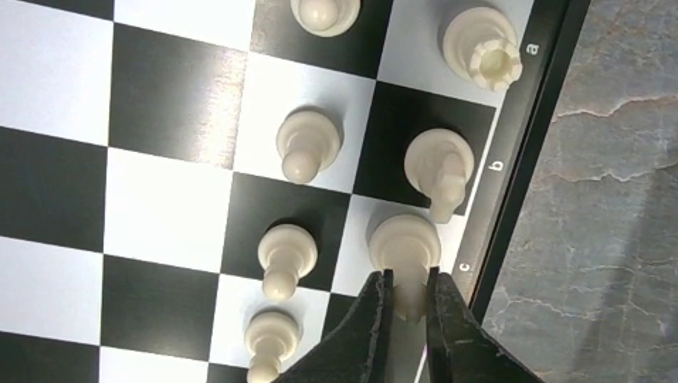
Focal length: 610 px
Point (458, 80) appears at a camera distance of 15 cm.
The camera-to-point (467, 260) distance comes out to 17 cm.
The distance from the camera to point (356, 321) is 11 cm.
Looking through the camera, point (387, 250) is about 17 cm away.
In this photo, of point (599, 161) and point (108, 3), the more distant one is point (599, 161).
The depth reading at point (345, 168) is 16 cm.
